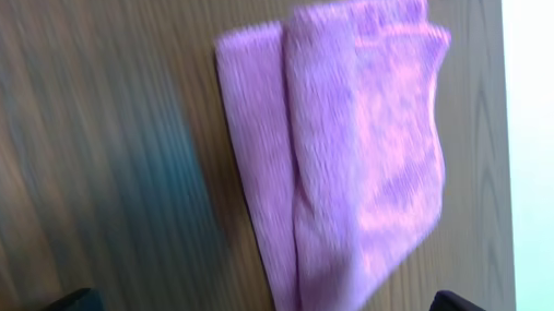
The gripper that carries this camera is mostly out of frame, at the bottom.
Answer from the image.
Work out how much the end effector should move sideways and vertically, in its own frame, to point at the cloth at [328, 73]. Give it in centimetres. 2.5 centimetres to the right and 5.1 centimetres up
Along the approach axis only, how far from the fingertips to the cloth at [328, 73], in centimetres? about 6.2 centimetres
